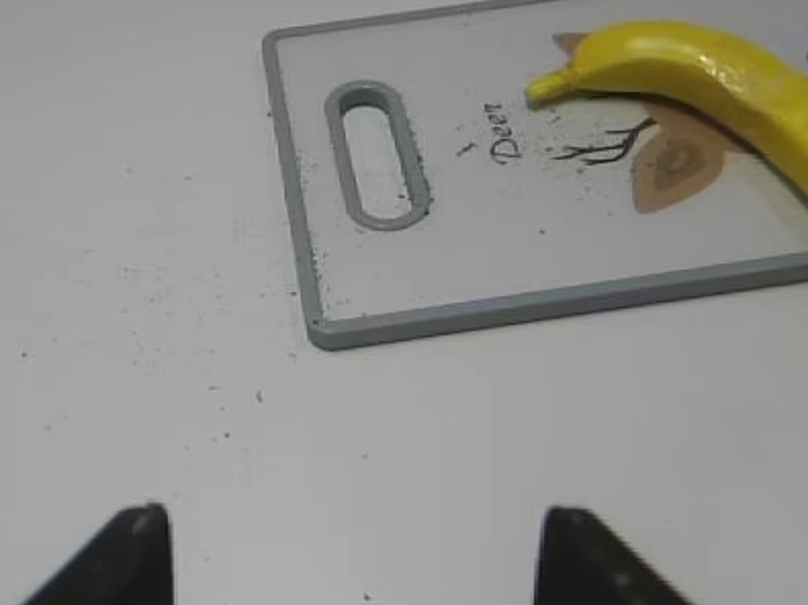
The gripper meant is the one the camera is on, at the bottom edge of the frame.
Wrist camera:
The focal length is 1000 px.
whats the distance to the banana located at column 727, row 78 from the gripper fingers 41.6 cm.
